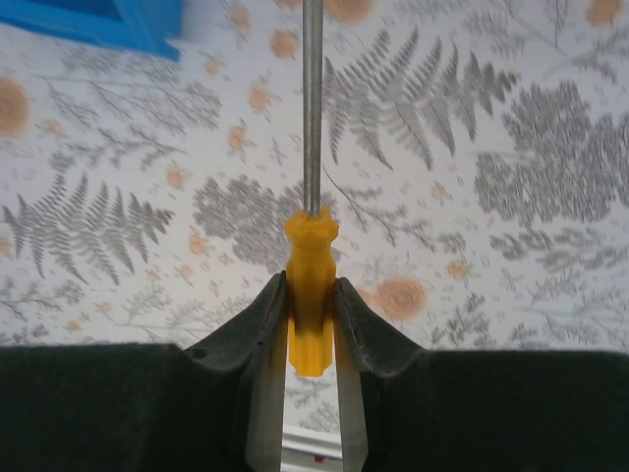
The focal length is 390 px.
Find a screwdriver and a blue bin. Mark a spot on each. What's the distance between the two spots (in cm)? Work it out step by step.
Screwdriver: pixel (311, 228), depth ≈ 12.4 cm
Blue bin: pixel (139, 25), depth ≈ 22.1 cm
Gap in the image plane ≈ 15.6 cm
Depth gap = 22.1 - 12.4 = 9.7 cm
Distance = sqrt(gap in the image plane^2 + depth gap^2) = sqrt(15.6^2 + 9.7^2) = 18.4 cm
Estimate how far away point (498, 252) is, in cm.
30.8
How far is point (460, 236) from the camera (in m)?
0.308
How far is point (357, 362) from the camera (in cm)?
7.1
